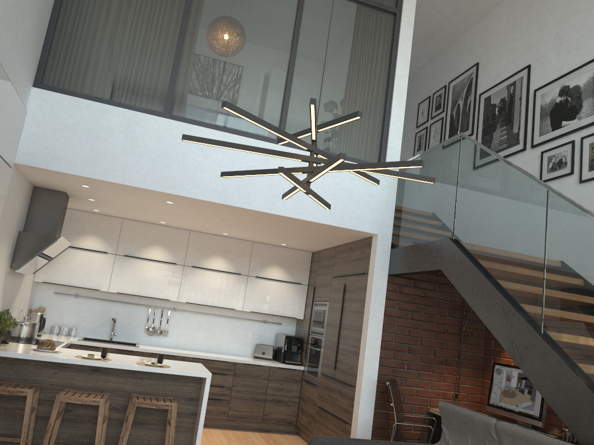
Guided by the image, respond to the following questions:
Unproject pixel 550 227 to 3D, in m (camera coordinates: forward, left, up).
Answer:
(3.31, -1.63, -0.03)

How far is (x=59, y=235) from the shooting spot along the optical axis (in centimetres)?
549

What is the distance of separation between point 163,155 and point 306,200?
144 centimetres

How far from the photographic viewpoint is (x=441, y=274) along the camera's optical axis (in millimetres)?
5464

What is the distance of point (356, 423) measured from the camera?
498 cm

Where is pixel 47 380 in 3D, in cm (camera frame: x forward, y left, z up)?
(442, 215, -136)

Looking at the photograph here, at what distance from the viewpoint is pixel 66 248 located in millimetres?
5795

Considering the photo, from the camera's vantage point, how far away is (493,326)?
11.8 ft

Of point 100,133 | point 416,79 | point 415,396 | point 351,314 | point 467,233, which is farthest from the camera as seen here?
point 416,79

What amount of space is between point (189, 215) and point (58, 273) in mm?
1933

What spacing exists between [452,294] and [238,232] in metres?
2.64

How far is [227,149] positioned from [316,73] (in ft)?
4.31

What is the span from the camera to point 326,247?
6.63 m

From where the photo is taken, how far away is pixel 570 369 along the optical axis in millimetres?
2908

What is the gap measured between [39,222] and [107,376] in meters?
1.80

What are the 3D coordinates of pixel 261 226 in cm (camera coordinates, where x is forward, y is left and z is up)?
(581, 40, -5)

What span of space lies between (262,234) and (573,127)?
3530 mm

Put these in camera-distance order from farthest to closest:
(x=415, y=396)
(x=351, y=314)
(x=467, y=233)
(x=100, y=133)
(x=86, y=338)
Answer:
(x=86, y=338), (x=351, y=314), (x=415, y=396), (x=100, y=133), (x=467, y=233)

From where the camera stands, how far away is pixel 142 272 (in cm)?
656

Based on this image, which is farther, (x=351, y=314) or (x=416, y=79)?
(x=416, y=79)

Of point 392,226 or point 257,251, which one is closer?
point 392,226

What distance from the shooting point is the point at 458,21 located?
22.5 feet
